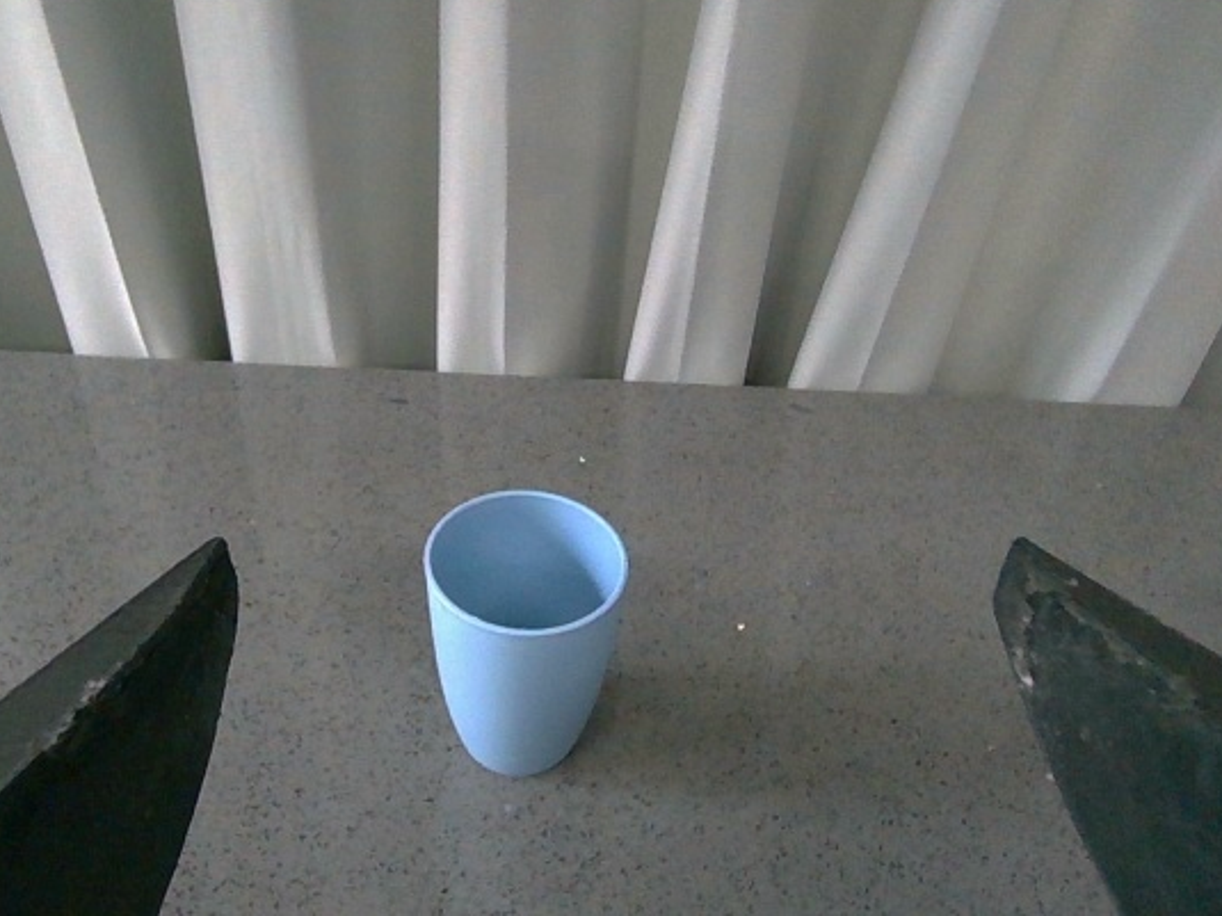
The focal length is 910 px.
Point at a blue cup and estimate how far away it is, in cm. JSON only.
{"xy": [526, 563], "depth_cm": 39.0}
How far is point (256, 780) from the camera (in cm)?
37.3
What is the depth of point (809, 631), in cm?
44.8
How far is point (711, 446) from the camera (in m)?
0.581
